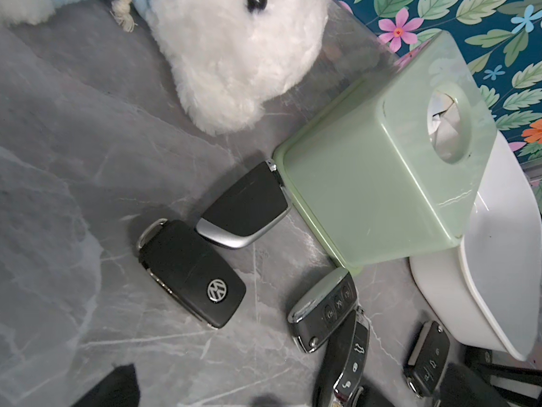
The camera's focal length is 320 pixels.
From the camera's perspective, does the hand sit right or left of the black car key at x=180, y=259?
a. left b. right

b. right

With a reach of 7cm from the fingertips, would the gripper be able to touch the round silver badge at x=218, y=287 without moving the arm?
a. No b. Yes

a. No

